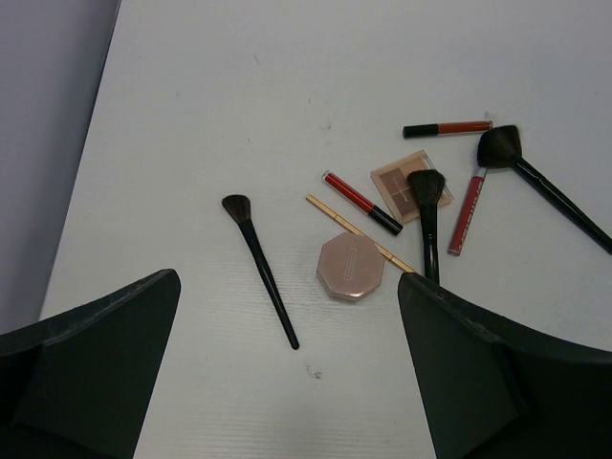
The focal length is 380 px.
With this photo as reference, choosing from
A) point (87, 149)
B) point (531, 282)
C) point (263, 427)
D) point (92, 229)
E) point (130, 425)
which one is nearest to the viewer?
point (130, 425)

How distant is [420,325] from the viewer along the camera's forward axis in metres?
0.123

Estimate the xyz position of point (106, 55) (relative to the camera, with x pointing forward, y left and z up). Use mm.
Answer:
(476, 252, 232)

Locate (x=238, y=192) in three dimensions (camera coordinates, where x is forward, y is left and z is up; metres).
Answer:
(0.414, 0.070, 0.048)

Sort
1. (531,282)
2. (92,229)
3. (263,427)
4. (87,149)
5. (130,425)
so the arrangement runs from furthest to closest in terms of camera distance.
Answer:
1. (87,149)
2. (92,229)
3. (531,282)
4. (263,427)
5. (130,425)

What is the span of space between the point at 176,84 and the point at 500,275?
1.420ft

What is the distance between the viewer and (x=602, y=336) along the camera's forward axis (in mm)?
364

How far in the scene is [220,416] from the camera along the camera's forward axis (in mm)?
349

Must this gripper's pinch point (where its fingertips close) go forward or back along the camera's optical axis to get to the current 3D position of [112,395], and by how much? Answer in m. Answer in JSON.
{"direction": "back", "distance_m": 0.051}

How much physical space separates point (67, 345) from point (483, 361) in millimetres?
91

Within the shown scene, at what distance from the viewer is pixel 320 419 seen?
34.7cm

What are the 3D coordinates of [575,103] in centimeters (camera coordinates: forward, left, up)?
(44.2, -32.8, 15.9)

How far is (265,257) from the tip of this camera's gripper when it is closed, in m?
0.244

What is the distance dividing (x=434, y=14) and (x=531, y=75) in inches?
5.72

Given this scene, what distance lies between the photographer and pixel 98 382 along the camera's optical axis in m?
0.092

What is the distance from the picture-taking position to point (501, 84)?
45.2 cm

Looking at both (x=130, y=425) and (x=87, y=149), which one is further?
(x=87, y=149)

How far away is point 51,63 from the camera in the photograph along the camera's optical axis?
42.3cm

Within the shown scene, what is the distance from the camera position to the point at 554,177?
1.360ft

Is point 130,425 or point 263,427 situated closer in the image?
point 130,425

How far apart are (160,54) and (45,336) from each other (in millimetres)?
484

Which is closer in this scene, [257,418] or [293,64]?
[257,418]

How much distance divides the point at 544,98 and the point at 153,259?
0.492 m

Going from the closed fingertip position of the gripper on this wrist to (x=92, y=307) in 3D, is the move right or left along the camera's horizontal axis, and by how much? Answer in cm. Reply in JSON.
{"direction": "left", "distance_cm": 5.2}

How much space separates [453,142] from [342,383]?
0.294 meters

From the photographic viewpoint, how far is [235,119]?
0.442m

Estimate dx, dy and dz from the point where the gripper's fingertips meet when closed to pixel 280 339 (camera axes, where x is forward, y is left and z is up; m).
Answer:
(0.219, 0.015, -0.086)
